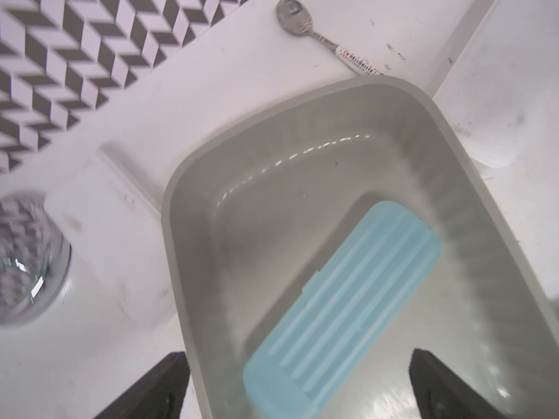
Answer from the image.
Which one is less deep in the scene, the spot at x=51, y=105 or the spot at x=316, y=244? spot at x=316, y=244
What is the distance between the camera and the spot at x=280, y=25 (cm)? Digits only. 31.9
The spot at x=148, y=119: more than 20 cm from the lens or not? Yes.
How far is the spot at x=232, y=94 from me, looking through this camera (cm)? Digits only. 30.5
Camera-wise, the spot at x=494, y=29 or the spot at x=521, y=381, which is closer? spot at x=521, y=381
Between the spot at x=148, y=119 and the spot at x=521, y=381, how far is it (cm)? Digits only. 46.5
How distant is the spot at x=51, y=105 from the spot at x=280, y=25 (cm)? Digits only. 32.5
